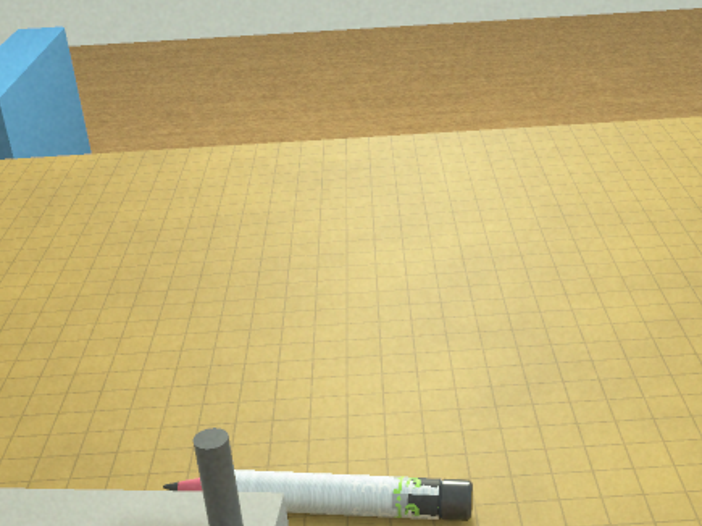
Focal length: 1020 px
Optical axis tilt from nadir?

64°

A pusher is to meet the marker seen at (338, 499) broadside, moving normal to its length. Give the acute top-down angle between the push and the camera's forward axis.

9°

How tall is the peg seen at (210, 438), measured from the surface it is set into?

32 millimetres

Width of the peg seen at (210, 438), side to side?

9 millimetres

